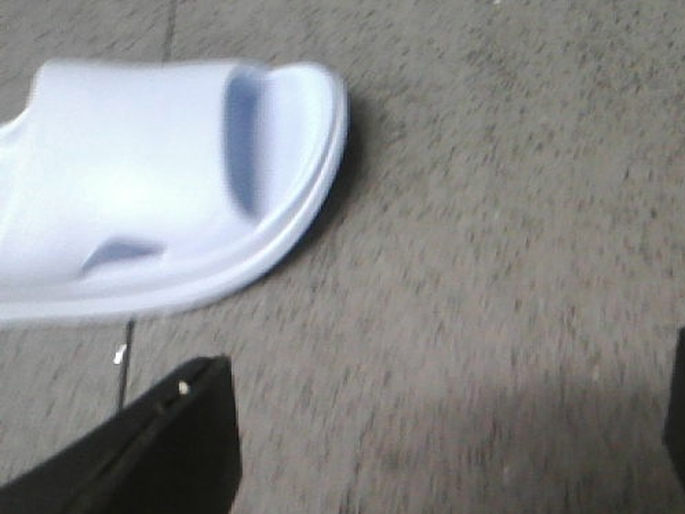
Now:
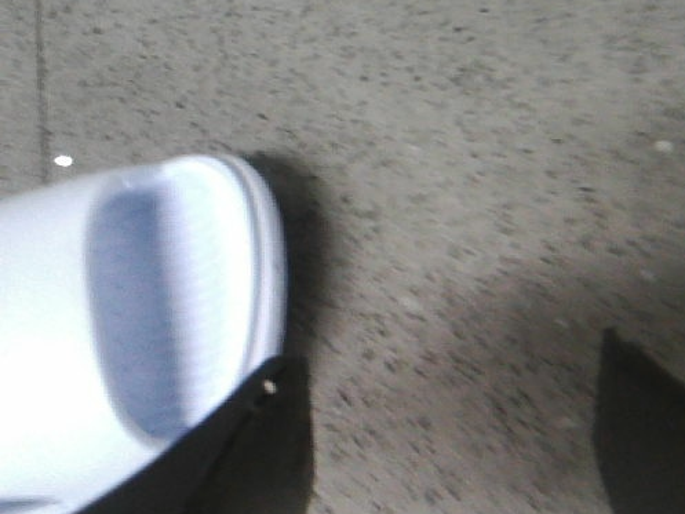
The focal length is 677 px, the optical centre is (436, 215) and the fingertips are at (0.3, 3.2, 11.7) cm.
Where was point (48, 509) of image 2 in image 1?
[158, 259]
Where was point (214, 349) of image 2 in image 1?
[280, 190]
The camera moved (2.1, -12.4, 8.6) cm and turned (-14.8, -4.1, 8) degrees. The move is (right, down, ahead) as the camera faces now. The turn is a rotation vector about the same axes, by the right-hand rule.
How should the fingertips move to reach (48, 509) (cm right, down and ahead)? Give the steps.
In image 1: (158, 259)
Lens distortion: small
With the camera's turn undone = (158, 259) rotated by (14.8, 4.1, -8) degrees = (207, 119)
Shift in y = 119 − 509 = -390 px
Pixels from centre = 119 − 215 = -96 px
Depth = (focal length × move down − pixels from centre × move ahead) / shift = (677 × (-12.4) − (-96) × 8.6) / (-390) = (-8394.8 − (-825.6)) / (-390) = -7569.2 / (-390) = 19.4 cm
Right of the camera ≈ -11.0 cm
Down from the camera ≈ 8.3 cm
From the fingertips = (right, down, depth) − fingertips = (-11.0, 8.3, 19.4) − (0.3, 3.2, 11.7) = (-11.3, 5.1, 7.7) cm
Between the fingers? no
